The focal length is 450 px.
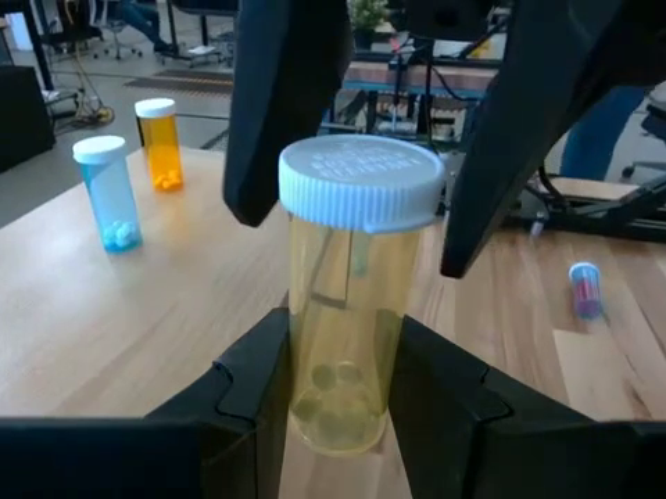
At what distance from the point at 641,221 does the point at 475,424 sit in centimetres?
63.4

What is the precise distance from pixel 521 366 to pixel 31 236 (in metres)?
0.38

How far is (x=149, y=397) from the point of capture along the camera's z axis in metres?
0.17

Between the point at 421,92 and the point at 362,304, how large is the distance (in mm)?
1619

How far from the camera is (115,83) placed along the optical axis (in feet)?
13.88

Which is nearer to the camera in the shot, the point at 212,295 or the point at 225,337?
the point at 225,337

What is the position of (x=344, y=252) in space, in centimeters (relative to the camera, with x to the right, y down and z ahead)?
(0.2, 0.1, 7.5)

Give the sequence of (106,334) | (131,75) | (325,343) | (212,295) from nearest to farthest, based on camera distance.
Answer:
(325,343), (106,334), (212,295), (131,75)

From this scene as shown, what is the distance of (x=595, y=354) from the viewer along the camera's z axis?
40.4 centimetres

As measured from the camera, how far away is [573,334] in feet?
1.39

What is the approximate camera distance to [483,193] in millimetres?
89

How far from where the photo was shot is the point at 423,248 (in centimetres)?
54.4

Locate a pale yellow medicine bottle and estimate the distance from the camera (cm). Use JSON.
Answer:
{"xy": [340, 326], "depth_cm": 8.3}

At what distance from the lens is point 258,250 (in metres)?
0.26

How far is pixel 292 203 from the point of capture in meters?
0.07

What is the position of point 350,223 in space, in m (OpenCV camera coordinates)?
(0.003, -0.004, 0.071)

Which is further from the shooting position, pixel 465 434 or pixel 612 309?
pixel 612 309

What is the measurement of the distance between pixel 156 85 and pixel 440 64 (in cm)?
353.5
